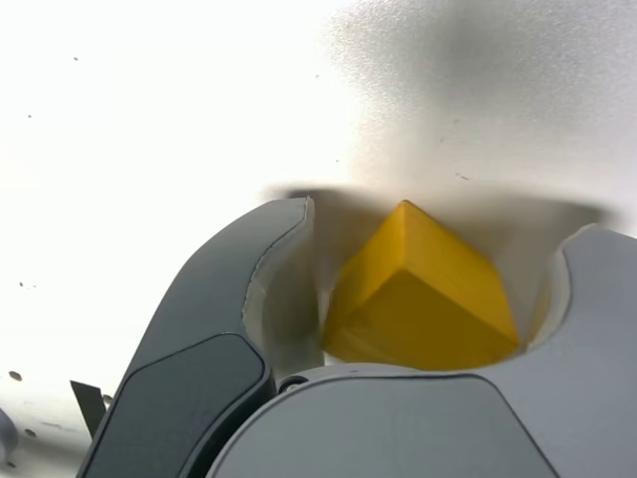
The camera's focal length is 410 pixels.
Range to point 159,386, in millimetres? Answer: 67mm
What's the z-distance of point 218,345 from the camera, in millimetres? Answer: 73mm
Going by depth from the camera, is point 495,346 the nearer one relative to point 548,239? Answer: yes
Between point 575,88 and point 238,193, which is nearer the lens? Answer: point 575,88
What's the distance to point 540,271 from the camera position, in millimetres? Answer: 142mm
